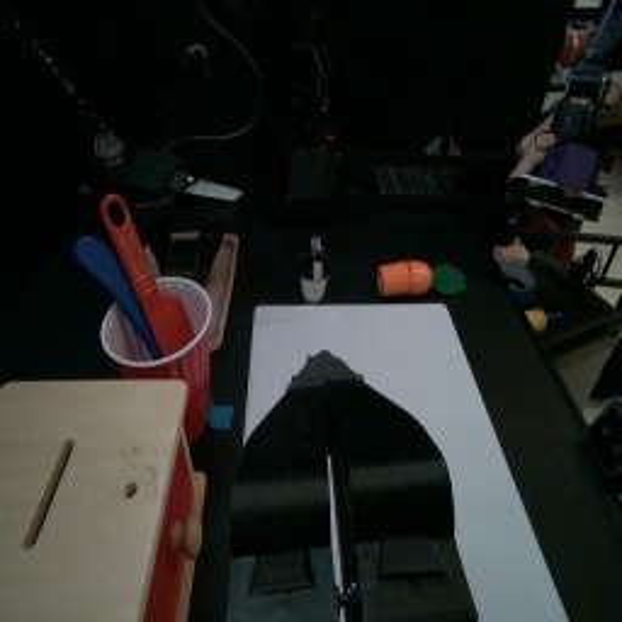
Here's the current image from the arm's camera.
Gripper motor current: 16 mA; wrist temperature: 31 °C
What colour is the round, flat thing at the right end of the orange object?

Green

Between the blue knife @ (127,292) and the wooden box @ (86,499), which is nearer the lens? Use a full sentence.

Comparing the wooden box @ (86,499) with the blue knife @ (127,292), the nearer to the camera is the wooden box.

In this picture, how far from the camera is the point at (270,555)? Use a full sentence.

The depth at the point at (270,555) is 2.8 inches.

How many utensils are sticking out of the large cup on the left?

There are two utensils sticking out of it.

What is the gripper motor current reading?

16 mA

In the actual world, the blue knife @ (127,292) is how far from the wooden box @ (86,499)? Use a full sentence.

The actual distance between the blue knife @ (127,292) and the wooden box @ (86,499) is close to 5.8 inches.

Please compute the straight-line distance between the point at (518,266) and the point at (115,586). Use a full sentence.

From the point at (518,266) to the point at (115,586) it is 33.4 inches.

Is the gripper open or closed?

The gripper is closed, with its fingertips together.

